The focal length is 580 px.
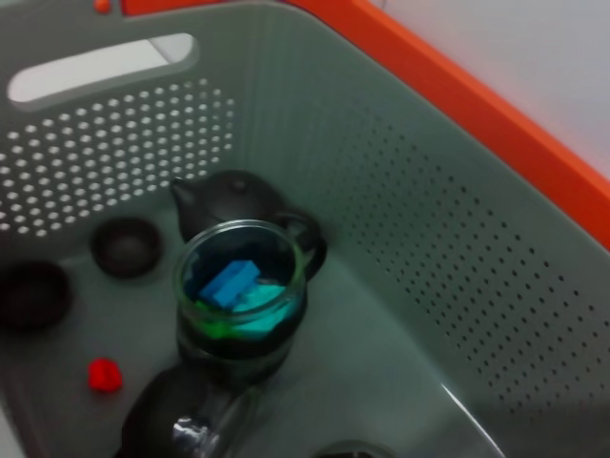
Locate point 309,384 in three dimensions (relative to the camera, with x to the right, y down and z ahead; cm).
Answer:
(-0.1, 10.2, 38.9)

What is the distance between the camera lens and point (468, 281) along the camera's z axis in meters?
0.36

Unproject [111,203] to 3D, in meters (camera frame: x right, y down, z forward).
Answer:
(-0.144, -0.020, 0.417)

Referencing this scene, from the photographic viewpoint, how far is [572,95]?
0.29 m

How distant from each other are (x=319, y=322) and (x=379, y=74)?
179 millimetres

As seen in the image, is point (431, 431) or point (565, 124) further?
point (431, 431)

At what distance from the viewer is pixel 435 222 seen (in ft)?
1.18

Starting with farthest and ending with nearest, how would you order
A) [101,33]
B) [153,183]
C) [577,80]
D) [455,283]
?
1. [153,183]
2. [455,283]
3. [101,33]
4. [577,80]

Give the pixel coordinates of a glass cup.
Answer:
[240, 297]

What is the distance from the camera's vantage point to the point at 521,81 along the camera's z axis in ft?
1.00

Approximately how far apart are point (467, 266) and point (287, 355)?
128mm

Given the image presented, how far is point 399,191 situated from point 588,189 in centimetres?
12.1

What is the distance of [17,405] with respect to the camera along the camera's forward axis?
1.138 ft

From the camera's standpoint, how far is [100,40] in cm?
32.6

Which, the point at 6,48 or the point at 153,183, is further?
the point at 153,183

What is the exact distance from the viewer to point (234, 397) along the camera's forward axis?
0.990 feet

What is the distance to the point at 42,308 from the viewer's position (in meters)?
0.38

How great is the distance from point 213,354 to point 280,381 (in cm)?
7.3
